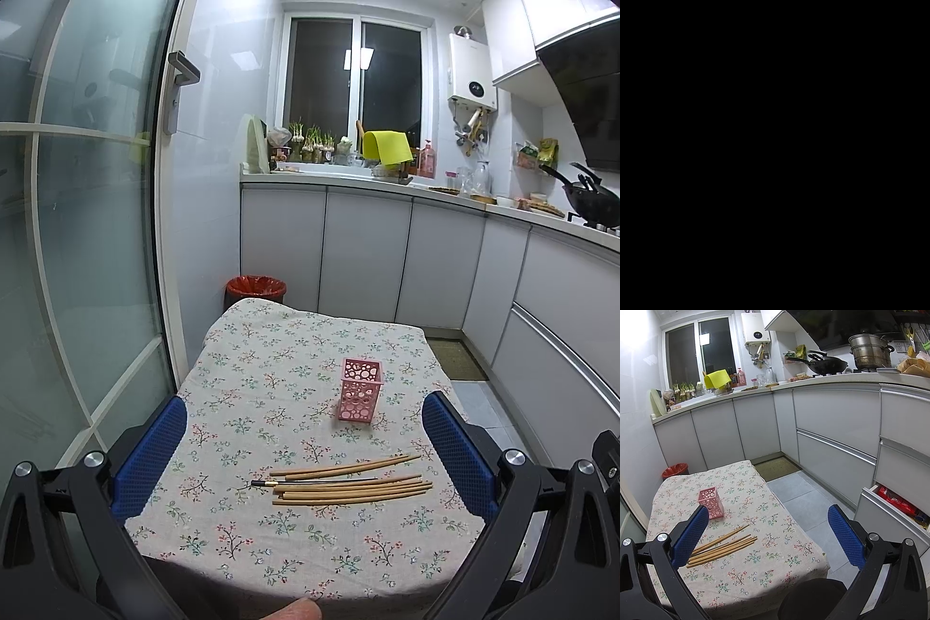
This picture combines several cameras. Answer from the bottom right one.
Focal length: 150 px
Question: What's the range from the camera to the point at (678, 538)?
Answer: around 7 cm

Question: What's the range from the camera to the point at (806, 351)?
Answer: around 132 cm

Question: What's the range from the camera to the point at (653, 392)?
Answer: around 95 cm

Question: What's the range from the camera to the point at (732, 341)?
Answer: around 145 cm

